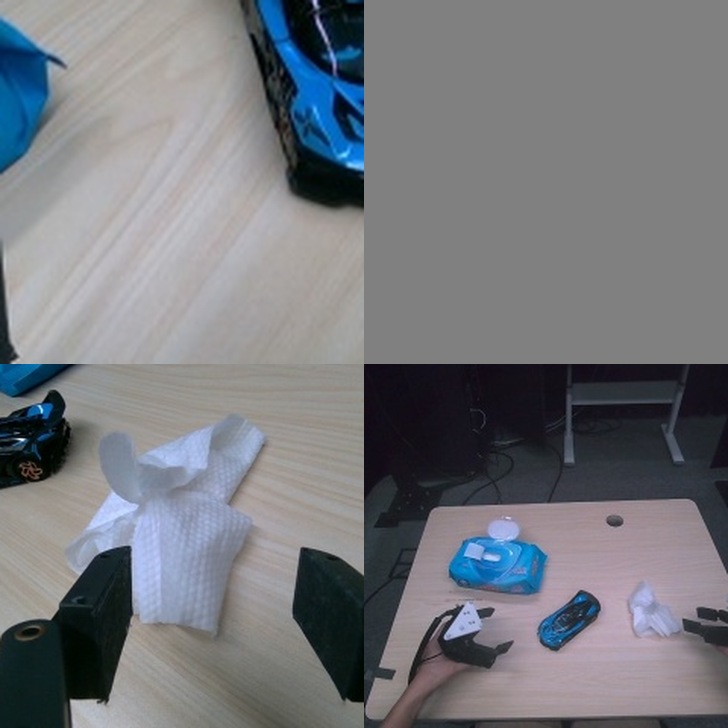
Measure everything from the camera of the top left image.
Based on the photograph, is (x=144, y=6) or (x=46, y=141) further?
(x=144, y=6)

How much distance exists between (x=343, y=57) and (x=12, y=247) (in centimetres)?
11.9

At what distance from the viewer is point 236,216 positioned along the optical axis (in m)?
0.187

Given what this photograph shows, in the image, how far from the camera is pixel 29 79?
21.3cm

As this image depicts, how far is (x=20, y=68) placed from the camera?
209 mm

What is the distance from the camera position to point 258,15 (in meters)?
0.219

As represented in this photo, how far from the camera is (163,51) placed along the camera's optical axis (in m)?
0.249

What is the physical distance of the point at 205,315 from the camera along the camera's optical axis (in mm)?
165

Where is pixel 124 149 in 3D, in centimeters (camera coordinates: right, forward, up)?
(-2.0, 21.3, 1.1)

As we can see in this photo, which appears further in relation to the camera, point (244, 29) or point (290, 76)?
point (244, 29)

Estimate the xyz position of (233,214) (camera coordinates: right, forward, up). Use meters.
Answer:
(0.016, 0.188, -0.010)

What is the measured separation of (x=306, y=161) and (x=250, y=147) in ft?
0.100

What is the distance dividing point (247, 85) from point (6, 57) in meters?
0.086

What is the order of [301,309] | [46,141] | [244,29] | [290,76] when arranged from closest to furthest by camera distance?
[301,309] < [290,76] < [46,141] < [244,29]

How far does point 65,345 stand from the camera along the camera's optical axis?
0.164 metres

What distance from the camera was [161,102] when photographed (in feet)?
0.749

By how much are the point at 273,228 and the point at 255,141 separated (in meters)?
0.038

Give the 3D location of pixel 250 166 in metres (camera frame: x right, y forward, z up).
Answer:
(0.023, 0.200, 0.005)

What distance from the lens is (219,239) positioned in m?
0.182

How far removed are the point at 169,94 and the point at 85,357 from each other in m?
0.108

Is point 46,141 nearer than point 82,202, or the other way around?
point 82,202

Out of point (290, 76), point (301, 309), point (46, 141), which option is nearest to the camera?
point (301, 309)

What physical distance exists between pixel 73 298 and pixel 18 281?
0.063ft
